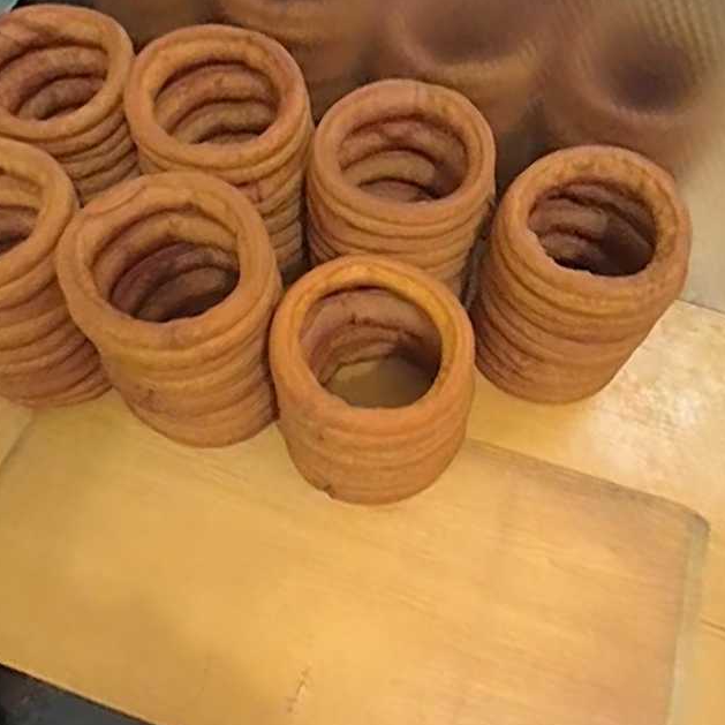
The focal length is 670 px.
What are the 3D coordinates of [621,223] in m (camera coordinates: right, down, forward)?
(0.299, -0.161, 0.773)

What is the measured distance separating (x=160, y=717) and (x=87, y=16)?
0.812m

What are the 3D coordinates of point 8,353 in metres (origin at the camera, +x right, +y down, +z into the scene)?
(-0.376, -0.010, 0.721)

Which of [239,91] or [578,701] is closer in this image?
[578,701]

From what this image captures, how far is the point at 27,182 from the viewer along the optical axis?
0.780 meters

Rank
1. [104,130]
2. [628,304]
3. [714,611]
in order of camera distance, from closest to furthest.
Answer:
[628,304] < [714,611] < [104,130]

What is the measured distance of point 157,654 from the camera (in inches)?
28.83

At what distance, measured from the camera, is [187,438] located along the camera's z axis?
76.5 centimetres

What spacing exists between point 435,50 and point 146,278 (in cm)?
48.8

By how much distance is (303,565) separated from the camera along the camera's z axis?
29.80 inches

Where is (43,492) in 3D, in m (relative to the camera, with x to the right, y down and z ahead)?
(-0.381, 0.156, 0.806)

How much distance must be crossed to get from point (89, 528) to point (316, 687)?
322mm

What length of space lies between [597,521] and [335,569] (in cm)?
30.8

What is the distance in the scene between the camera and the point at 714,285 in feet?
3.021

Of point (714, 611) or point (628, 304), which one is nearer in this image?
point (628, 304)

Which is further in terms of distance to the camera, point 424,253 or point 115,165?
point 115,165

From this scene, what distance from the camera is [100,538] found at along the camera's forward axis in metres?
0.785

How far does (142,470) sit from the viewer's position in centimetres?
81.5

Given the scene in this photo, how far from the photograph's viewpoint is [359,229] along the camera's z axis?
70.1cm

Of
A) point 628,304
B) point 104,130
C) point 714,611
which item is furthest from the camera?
point 104,130

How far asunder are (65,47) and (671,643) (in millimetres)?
1016

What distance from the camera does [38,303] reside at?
691 mm

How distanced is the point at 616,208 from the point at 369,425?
15.41 inches
